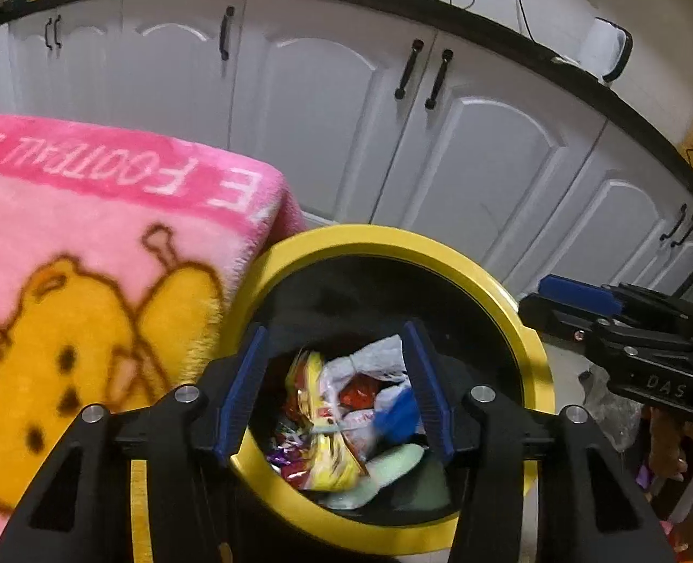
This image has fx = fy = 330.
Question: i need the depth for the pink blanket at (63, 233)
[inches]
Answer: It's roughly 6.1 in from the lens.

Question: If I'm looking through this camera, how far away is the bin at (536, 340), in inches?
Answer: Depth: 10.2 in.

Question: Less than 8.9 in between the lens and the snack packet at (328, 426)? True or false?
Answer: false

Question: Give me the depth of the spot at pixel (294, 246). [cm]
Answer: Looks like 26.9 cm.

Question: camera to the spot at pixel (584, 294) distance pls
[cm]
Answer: It's roughly 16.6 cm from the lens.

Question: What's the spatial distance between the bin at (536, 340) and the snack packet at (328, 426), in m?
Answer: Approximately 0.251 m.

